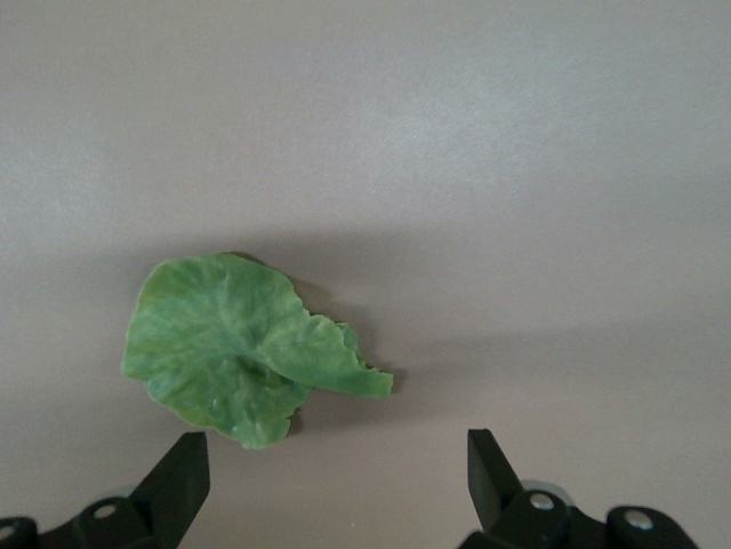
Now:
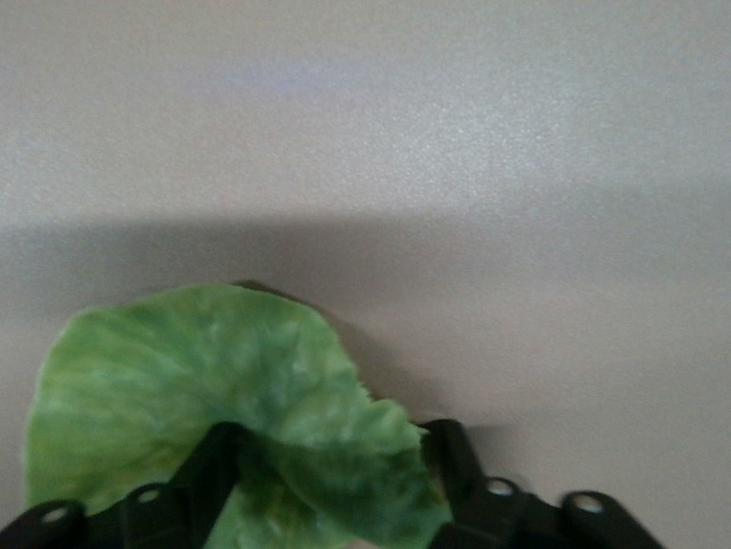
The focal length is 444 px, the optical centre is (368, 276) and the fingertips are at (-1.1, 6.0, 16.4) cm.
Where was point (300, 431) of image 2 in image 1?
[274, 340]
